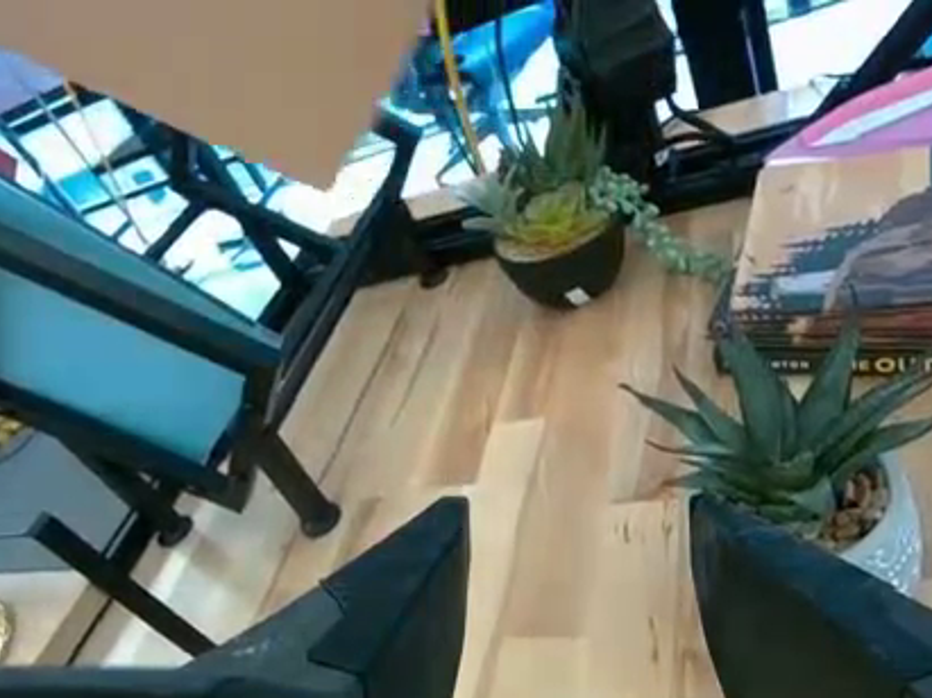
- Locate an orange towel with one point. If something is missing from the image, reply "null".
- null
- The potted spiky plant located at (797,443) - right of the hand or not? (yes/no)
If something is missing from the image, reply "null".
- Yes.
